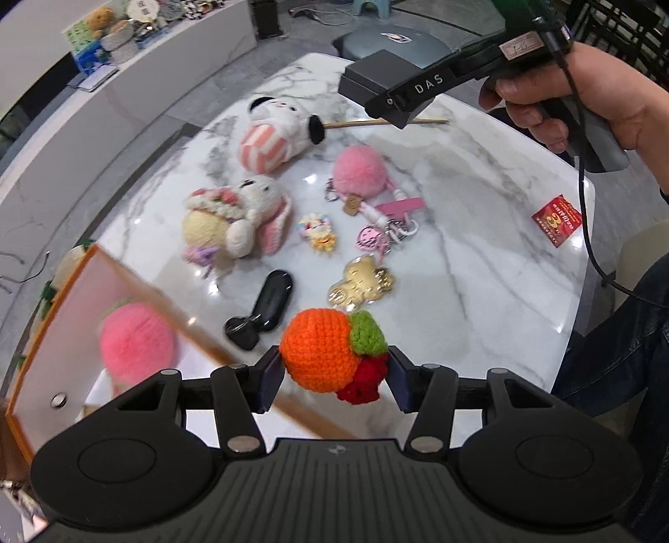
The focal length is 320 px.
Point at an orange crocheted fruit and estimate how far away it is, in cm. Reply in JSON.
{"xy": [319, 359], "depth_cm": 12.7}
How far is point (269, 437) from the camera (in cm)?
25.9
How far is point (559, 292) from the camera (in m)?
0.358
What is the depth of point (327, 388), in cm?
13.1
